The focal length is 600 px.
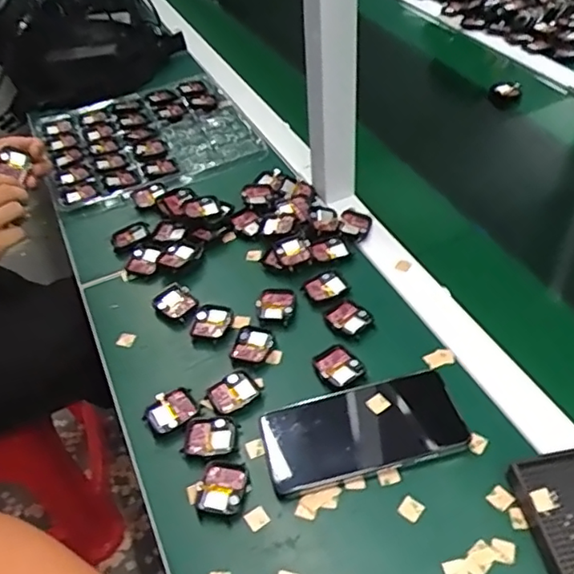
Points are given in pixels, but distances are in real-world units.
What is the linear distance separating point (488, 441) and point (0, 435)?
683mm

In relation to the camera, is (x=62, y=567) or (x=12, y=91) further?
(x=12, y=91)

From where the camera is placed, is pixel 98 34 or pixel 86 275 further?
pixel 98 34

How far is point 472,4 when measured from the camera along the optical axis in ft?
3.640

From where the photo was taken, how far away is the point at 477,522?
443 millimetres

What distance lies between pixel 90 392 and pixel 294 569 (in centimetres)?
45.7

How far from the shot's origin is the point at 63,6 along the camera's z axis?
108.1 cm

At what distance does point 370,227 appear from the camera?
0.680 metres

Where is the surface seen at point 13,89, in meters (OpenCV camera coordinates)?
(-0.491, -0.355, 1.070)

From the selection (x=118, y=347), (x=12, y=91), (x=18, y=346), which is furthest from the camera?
(x=12, y=91)

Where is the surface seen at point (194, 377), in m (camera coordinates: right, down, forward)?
(-0.086, 0.084, 0.552)

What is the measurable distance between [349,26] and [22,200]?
16.94 inches

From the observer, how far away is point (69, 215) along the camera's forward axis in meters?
0.766

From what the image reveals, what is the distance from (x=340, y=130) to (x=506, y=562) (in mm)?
459

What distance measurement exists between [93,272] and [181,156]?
22.7 cm

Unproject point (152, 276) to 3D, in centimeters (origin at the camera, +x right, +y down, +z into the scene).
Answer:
(-15.0, -1.1, 66.4)

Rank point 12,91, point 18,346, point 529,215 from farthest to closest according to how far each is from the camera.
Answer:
point 12,91 > point 529,215 > point 18,346

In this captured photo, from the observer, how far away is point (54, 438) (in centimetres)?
111.7

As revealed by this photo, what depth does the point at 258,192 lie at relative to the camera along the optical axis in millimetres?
728

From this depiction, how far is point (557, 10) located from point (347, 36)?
25.44 inches

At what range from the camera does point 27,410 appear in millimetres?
804

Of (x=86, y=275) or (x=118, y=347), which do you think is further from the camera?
(x=86, y=275)

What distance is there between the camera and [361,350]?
562 mm
